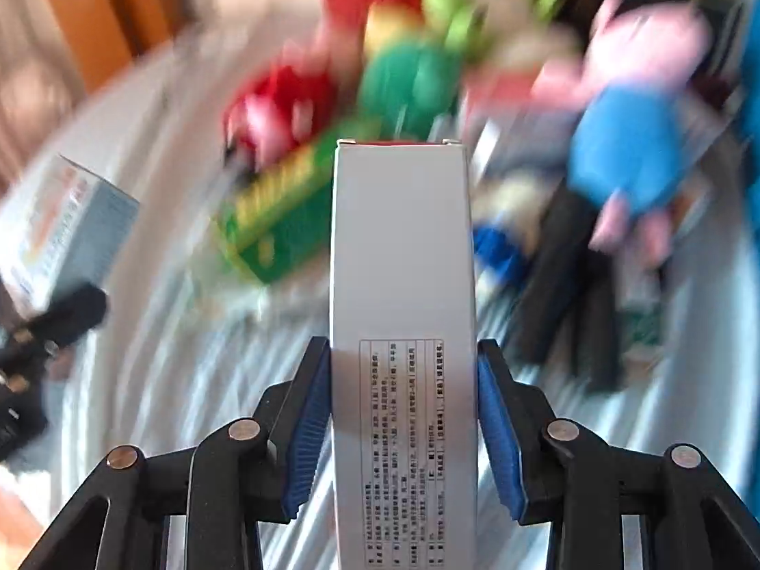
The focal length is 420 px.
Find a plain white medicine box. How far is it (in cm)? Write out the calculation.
Position in the image: (403, 341)
Opposite edges: (331, 362), (474, 360)
Size in the image = sqrt((474 - 331)^2 + (362 - 360)^2) = 143 px
True size ≈ 3.7 cm
Distance from the camera = focal length * true size / size in the image = 420 * 3.7 / 143 = 10.9 cm
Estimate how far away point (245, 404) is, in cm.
27.4
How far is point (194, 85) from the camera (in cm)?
57.8
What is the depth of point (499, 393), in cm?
8.9
